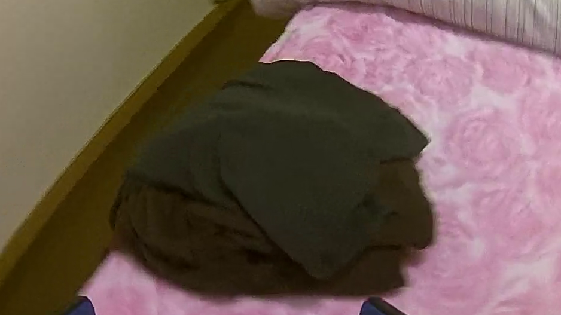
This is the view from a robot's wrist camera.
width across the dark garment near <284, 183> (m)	0.33
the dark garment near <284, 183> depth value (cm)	45
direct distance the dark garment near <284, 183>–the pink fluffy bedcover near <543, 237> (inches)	12
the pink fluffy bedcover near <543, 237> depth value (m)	0.43
